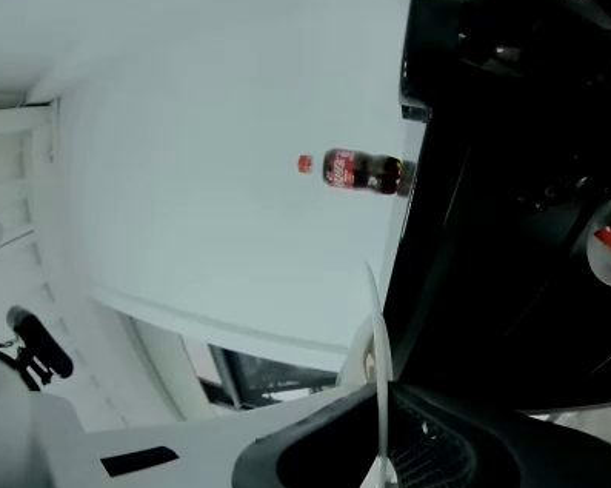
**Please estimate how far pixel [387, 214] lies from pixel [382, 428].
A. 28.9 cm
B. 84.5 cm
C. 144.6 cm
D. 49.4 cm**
D

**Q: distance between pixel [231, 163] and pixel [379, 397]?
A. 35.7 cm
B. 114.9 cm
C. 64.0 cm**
C

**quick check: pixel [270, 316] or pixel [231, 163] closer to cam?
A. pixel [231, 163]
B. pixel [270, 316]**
A

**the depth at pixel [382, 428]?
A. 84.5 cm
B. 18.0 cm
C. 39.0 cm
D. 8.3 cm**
D

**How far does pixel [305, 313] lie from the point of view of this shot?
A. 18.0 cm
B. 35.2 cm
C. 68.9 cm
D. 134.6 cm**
C

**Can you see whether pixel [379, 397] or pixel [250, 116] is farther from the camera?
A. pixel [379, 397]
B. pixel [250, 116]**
B

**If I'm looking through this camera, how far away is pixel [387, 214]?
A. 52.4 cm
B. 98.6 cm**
A

